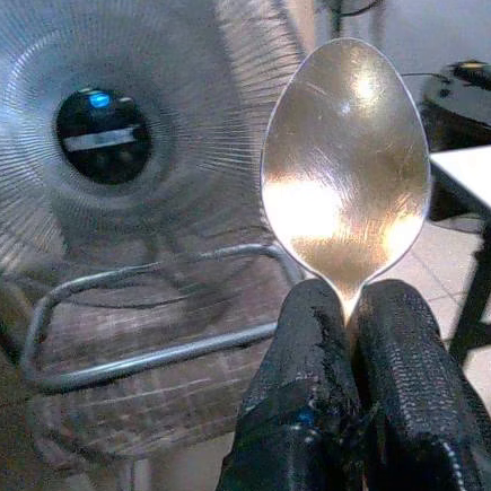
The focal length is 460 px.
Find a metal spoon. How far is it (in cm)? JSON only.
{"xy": [344, 166], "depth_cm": 11.2}
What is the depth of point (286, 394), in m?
0.06
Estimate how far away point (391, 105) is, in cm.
11.1
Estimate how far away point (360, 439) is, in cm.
6.2
